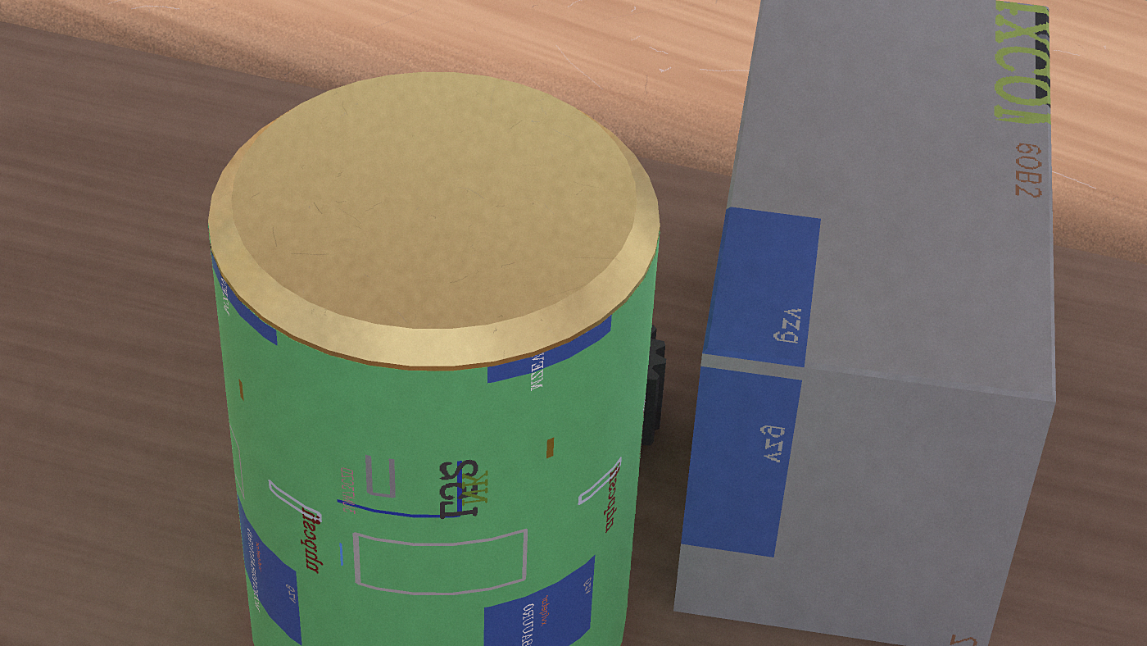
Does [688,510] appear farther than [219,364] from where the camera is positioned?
No

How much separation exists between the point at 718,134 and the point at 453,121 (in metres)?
0.206

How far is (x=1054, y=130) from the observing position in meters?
0.553

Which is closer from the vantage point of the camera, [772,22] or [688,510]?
[688,510]

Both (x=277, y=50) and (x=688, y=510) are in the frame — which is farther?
(x=277, y=50)

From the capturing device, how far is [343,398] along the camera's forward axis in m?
0.320

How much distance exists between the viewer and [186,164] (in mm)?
513

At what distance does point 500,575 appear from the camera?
348 mm

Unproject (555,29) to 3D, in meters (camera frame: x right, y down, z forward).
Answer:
(-0.005, -0.083, 0.579)

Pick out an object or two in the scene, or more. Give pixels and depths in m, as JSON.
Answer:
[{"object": "box", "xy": [877, 324], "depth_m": 0.371}]

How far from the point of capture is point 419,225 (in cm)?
33.0

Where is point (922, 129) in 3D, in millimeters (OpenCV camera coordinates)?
(70, -39, 414)

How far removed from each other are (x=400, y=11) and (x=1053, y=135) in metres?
0.184

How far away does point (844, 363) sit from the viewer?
36.3cm

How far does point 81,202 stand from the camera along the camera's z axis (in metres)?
0.501

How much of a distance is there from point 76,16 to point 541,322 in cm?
30.3

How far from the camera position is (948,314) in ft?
1.227

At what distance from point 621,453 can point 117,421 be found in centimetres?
14.3
